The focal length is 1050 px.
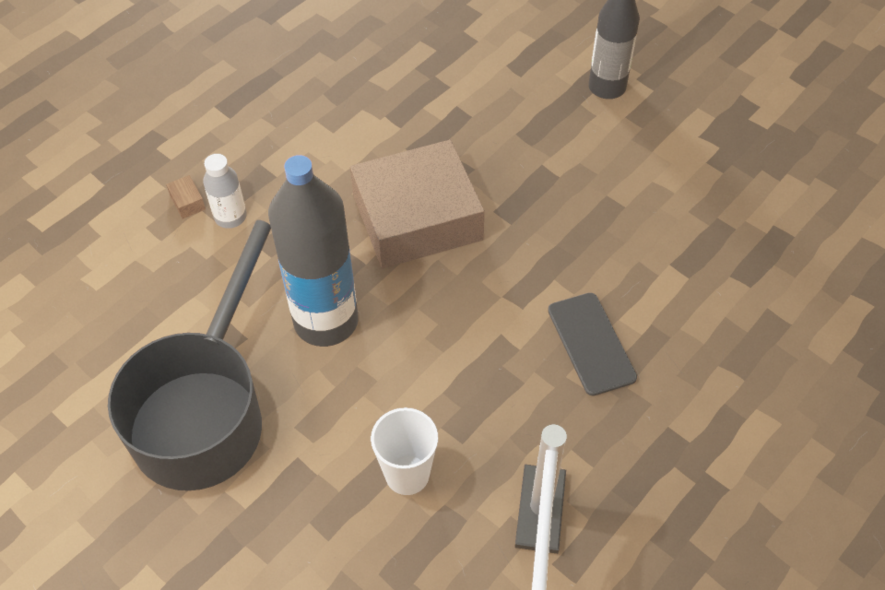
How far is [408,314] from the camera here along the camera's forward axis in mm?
1415

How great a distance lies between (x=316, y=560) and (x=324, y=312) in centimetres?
30.4

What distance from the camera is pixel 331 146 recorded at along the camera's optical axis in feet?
5.204

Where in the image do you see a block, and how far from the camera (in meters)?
(185, 196), 1.500 meters

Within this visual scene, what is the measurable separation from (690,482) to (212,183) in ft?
2.420

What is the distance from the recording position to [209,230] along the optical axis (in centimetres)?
149.7

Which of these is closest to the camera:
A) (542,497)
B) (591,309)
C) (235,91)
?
(542,497)

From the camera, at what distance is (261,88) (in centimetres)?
165.5

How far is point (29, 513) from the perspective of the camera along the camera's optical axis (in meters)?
1.258

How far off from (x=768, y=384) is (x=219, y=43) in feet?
3.317

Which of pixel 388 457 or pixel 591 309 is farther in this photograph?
pixel 591 309

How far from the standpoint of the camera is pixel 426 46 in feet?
5.599

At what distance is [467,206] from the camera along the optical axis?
1433 millimetres

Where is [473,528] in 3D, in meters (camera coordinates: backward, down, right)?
(-1.244, 0.277, 0.037)

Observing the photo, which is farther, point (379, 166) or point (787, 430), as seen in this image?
point (379, 166)

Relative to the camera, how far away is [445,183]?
4.778 ft

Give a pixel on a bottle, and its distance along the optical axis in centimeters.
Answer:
(313, 255), 122.1 centimeters

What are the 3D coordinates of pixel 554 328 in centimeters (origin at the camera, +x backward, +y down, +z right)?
(-140.1, 4.5, 15.0)

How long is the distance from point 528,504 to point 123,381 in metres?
0.511
